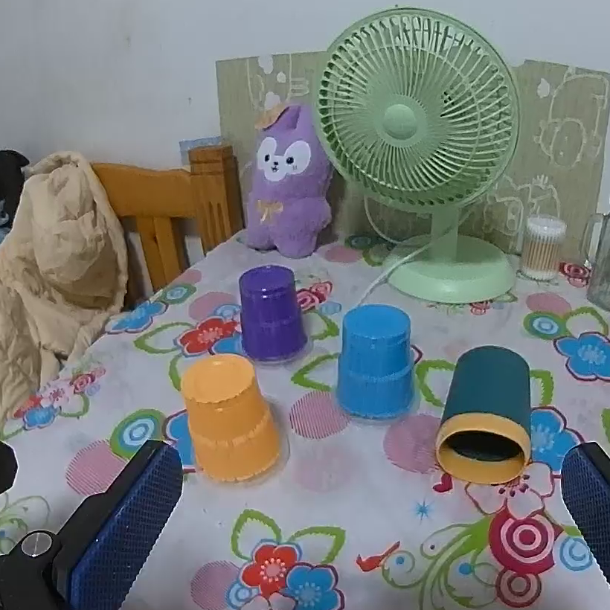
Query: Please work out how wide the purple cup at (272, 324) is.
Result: 0.056 m.
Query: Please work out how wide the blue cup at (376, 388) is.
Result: 0.057 m.
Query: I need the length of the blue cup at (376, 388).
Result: 0.091 m.
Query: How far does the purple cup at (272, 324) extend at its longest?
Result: 0.091 m.
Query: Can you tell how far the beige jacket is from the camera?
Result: 0.719 m.
